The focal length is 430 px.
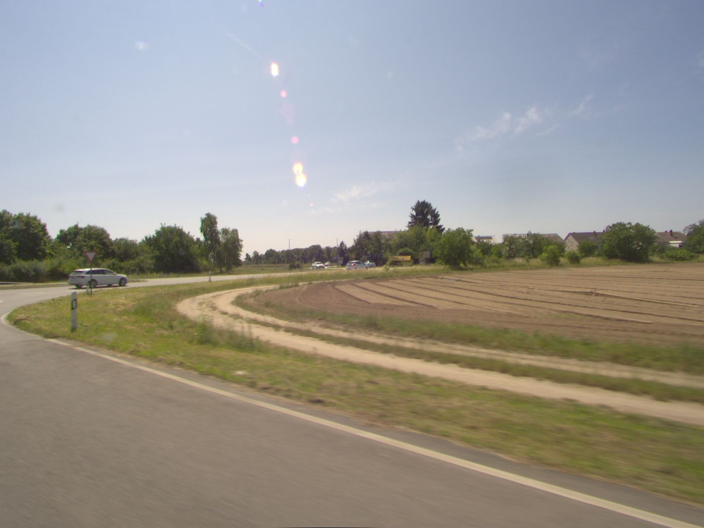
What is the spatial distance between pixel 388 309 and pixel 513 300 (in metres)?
8.30

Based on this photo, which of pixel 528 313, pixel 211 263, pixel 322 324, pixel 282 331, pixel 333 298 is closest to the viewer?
pixel 282 331

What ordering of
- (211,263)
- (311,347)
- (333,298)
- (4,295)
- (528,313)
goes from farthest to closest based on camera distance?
1. (211,263)
2. (4,295)
3. (333,298)
4. (528,313)
5. (311,347)

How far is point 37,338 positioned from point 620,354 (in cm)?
1245

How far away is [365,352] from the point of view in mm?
9336

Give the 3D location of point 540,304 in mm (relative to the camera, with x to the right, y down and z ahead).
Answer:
(7794, 1631, 18428)

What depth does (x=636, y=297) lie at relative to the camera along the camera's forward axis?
851 inches

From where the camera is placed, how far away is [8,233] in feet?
189

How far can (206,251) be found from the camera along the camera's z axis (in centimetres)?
7042

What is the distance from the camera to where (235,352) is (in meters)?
8.43

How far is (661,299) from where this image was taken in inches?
801

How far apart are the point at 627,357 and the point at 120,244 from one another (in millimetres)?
83339

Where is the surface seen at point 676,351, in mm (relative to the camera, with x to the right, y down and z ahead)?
(5855, 1529, 8167)

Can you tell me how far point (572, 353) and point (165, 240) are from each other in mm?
79648

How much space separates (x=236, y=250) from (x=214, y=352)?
217 feet

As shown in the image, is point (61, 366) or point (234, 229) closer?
point (61, 366)

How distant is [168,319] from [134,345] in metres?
4.92

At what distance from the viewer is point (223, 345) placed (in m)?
9.17

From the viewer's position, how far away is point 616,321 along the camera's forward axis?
13.0m

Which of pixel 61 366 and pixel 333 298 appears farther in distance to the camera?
pixel 333 298

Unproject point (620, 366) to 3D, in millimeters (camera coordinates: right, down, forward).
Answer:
(4839, 1780, 8100)

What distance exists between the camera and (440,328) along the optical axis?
10.8 metres

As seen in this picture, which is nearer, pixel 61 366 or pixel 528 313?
pixel 61 366
